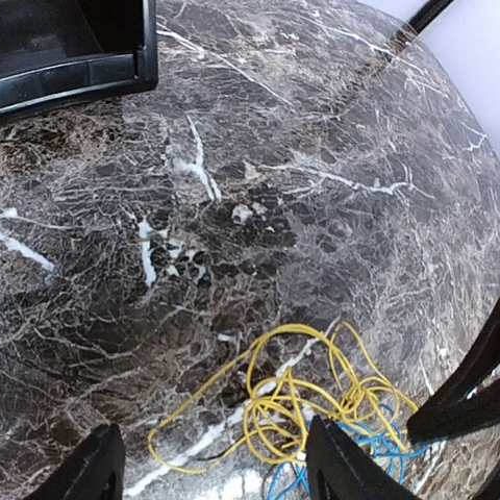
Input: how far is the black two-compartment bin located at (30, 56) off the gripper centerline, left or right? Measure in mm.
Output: Approximately 135 mm to the left.
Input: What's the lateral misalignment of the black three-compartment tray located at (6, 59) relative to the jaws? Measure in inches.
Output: I'd say 5.9 in to the left.
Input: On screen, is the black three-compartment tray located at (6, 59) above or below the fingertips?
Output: The black three-compartment tray located at (6, 59) appears above the fingertips in the image.
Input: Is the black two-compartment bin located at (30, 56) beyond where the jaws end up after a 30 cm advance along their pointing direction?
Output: No
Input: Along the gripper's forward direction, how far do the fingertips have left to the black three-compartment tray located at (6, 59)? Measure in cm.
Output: Approximately 18.3 cm.
